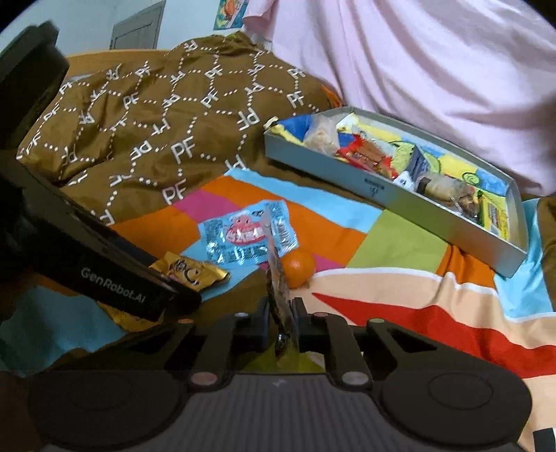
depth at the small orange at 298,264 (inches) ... 8.1
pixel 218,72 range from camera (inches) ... 15.0
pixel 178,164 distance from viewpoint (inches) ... 11.8
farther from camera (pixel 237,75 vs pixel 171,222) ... pixel 237,75
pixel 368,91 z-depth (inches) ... 17.3
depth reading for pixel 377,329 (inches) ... 3.2
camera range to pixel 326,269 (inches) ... 9.1
